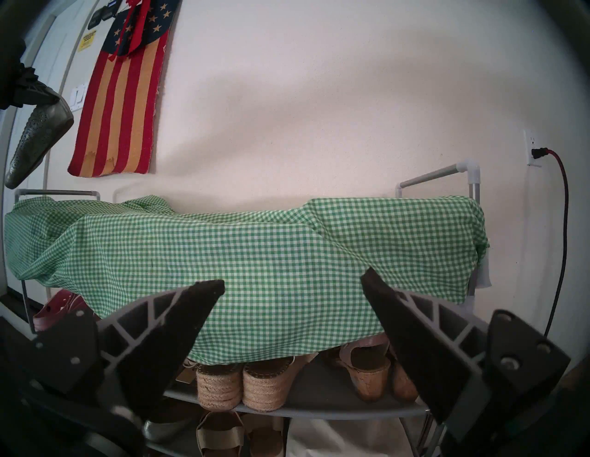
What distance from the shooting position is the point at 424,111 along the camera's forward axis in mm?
540

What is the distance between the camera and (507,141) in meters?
0.512

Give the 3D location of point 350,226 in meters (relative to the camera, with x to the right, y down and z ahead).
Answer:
(0.062, 0.002, 0.234)

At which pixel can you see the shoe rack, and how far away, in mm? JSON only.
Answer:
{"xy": [438, 174], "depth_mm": 334}

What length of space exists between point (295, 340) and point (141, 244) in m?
0.210

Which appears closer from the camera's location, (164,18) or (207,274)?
(207,274)

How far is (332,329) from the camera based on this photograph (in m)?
0.234

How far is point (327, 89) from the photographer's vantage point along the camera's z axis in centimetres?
56.6

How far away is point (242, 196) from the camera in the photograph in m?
0.595

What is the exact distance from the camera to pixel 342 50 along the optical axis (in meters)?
0.560

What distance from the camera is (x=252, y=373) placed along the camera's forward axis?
0.291m

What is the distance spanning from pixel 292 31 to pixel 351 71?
211 mm

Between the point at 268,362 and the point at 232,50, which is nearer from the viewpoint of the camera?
the point at 268,362

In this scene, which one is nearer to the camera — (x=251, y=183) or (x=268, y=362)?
(x=268, y=362)

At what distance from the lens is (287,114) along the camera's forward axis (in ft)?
1.898

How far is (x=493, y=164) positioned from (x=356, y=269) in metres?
0.603

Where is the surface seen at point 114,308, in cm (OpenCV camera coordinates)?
(-22.8, 10.8, 25.5)

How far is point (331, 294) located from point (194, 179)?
530mm

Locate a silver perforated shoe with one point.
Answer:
(39, 139)
